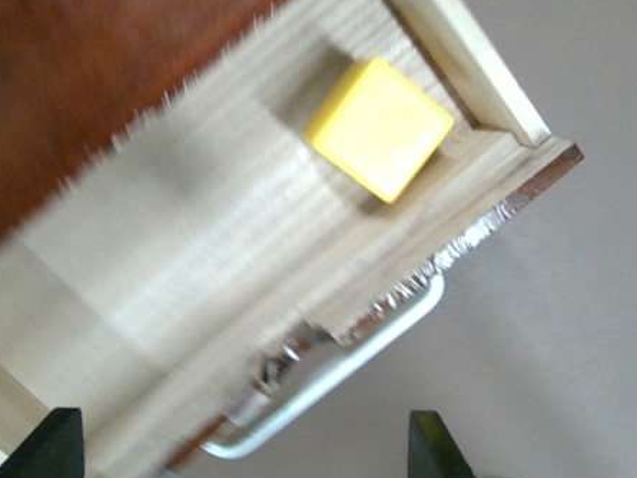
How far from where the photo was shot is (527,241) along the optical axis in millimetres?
463

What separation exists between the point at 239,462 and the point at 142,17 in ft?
1.30

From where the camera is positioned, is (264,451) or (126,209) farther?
(264,451)

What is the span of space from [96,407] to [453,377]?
0.29 meters

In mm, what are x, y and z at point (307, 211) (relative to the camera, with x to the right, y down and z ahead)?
(-7, -16, 312)

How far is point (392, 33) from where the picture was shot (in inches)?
11.48

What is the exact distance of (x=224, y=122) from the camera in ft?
0.96

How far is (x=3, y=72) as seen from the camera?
0.20 meters

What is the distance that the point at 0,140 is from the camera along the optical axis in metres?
0.20

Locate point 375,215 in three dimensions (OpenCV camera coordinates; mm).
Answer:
(31, -13, 309)

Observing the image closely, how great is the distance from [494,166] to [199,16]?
0.16 m

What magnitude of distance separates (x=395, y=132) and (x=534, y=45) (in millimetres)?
234

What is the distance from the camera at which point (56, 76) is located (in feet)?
0.65

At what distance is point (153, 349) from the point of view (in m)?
0.32

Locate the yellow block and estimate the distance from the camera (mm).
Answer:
[378, 128], 255 mm

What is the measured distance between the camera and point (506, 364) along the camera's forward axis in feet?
1.60

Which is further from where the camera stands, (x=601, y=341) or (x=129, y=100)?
(x=601, y=341)

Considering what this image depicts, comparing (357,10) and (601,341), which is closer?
(357,10)
